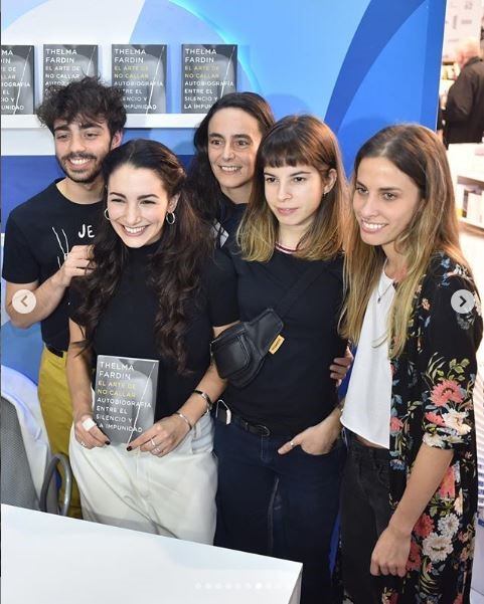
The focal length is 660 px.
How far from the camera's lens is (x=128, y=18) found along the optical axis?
2.23 m

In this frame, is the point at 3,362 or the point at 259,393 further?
the point at 3,362

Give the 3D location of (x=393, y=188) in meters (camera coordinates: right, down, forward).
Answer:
(0.36, -0.27, 1.55)

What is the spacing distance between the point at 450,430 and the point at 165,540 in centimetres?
67

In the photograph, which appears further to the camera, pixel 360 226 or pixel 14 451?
pixel 14 451

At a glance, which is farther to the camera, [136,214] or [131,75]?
[131,75]

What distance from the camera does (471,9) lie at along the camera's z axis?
29.5ft

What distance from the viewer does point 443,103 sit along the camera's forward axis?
773 cm

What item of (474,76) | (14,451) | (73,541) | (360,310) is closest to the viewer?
(73,541)

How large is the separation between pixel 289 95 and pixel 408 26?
455 mm

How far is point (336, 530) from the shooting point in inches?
101

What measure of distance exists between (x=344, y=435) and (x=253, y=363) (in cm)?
39

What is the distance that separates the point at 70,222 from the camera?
214 cm

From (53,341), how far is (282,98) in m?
1.14

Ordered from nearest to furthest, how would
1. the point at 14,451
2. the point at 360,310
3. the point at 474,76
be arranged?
the point at 360,310, the point at 14,451, the point at 474,76

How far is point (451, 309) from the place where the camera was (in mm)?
1445

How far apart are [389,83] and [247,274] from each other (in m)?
0.93

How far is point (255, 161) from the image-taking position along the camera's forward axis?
1898 millimetres

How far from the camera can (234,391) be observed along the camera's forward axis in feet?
6.27

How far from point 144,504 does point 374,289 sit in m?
0.88

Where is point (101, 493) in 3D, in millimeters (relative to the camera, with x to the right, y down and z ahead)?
(-403, 549, 1892)

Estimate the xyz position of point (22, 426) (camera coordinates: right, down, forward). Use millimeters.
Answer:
(-690, 392, 2080)

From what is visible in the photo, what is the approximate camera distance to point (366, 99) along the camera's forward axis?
2283 mm
